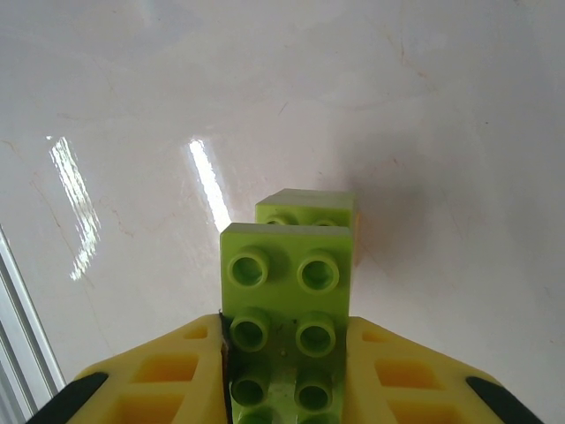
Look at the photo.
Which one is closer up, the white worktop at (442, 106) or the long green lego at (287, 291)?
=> The long green lego sits closer.
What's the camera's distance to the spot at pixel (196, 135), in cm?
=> Roughly 20.3 cm from the viewpoint.
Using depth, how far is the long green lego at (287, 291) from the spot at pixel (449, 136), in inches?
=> The distance is about 5.0 in.
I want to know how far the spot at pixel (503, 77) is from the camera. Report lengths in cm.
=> About 15.6 cm from the camera.
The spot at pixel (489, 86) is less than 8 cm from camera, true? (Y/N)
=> N.
